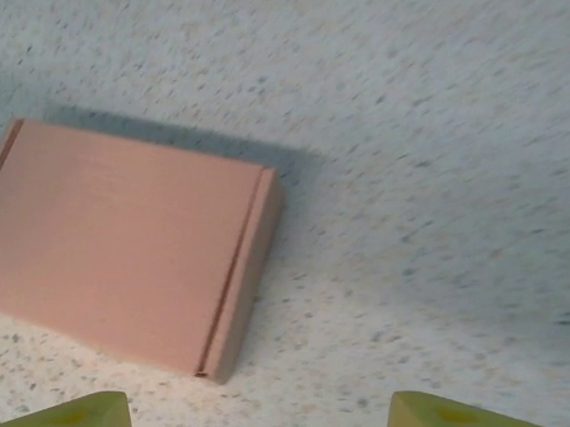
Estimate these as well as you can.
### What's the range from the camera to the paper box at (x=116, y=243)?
About 9.1 inches from the camera.

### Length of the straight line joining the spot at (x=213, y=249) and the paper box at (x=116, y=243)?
My estimate is 1.9 inches.

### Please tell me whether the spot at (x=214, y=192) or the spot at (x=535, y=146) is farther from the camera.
I think the spot at (x=535, y=146).

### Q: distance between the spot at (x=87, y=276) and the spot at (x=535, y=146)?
Close to 9.4 inches.

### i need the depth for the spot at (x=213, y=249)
Approximately 8.9 inches.

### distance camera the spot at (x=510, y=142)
It's about 10.8 inches away.

